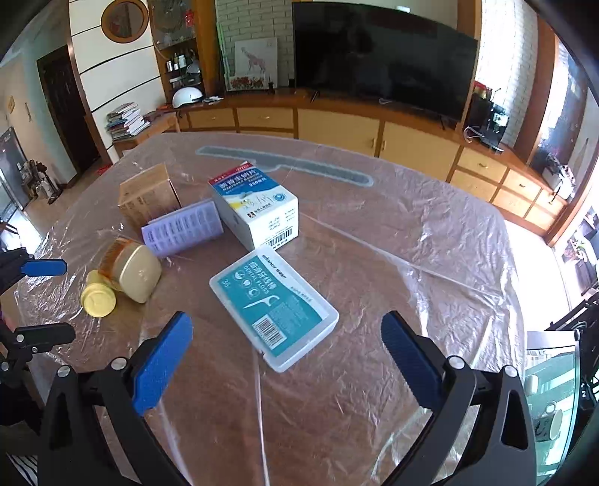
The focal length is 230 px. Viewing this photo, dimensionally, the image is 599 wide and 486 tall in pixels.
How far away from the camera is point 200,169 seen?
0.944 ft

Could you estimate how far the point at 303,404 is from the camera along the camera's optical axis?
0.408 ft

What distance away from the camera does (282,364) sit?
0.12m

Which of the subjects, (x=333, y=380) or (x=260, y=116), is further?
(x=260, y=116)

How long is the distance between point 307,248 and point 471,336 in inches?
6.57

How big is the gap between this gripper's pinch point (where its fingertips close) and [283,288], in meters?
0.03

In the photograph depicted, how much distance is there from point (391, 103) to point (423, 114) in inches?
10.04

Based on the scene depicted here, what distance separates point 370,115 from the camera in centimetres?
119.5

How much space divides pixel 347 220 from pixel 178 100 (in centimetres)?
202.8

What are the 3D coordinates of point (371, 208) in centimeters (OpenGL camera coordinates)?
(8.6, 4.6, -22.8)

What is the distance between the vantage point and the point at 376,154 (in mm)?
1391

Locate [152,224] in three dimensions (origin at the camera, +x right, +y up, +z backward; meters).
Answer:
(-0.117, 0.024, -0.174)

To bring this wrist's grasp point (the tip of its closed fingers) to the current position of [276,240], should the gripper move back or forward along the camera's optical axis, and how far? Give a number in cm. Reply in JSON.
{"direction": "forward", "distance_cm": 6.0}

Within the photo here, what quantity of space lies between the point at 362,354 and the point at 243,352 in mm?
82

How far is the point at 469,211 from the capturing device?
0.738 feet

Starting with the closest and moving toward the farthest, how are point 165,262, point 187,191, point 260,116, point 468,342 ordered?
1. point 468,342
2. point 165,262
3. point 187,191
4. point 260,116

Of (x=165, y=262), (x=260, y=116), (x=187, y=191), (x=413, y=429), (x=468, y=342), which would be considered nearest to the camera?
(x=413, y=429)

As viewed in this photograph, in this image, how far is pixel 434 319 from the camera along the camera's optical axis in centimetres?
15.2

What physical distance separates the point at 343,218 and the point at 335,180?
0.07 m

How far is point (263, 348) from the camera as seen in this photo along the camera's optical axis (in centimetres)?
12.7

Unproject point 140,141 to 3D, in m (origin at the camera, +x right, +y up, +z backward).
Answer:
(-1.092, 0.818, -1.298)

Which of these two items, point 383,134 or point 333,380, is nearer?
point 333,380

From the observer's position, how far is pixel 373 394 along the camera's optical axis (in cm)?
12.4

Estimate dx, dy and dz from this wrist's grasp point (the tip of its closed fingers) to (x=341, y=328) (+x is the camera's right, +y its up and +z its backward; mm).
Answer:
(37, -18, -26)

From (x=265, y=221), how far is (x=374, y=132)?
1458 mm

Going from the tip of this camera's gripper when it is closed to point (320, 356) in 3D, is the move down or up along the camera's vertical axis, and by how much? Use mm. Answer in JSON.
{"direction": "down", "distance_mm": 34}

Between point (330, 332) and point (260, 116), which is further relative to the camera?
point (260, 116)
